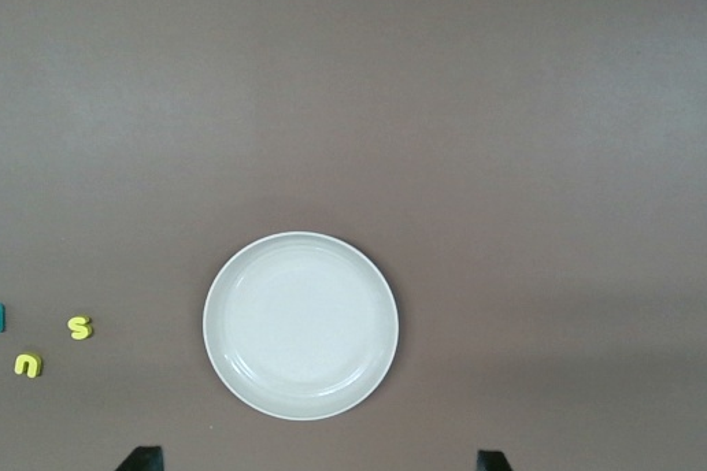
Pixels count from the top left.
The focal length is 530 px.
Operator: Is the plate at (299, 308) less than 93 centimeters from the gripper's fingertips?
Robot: Yes
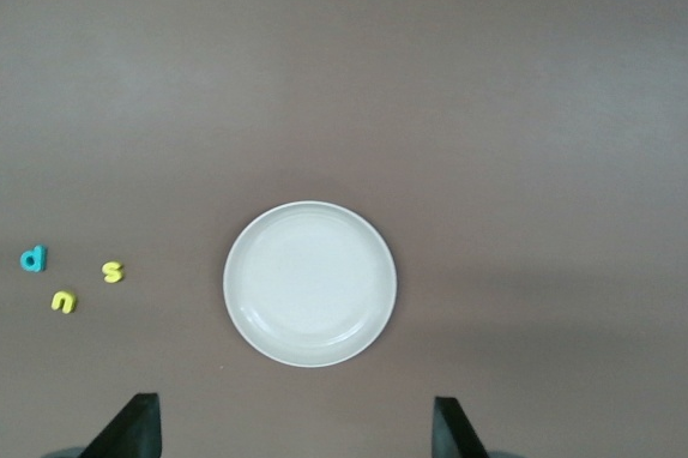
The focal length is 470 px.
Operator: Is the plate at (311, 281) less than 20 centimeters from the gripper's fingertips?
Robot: No
